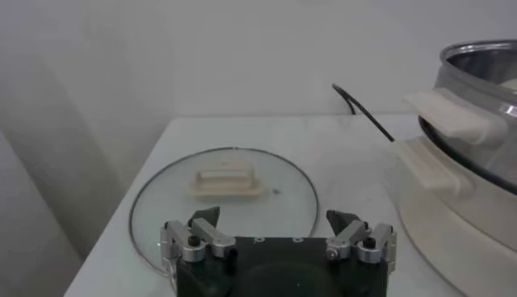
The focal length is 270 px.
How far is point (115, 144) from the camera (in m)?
0.671
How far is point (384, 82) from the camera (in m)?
0.617
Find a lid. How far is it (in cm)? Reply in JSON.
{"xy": [245, 181], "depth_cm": 37.9}
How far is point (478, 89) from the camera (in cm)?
22.5
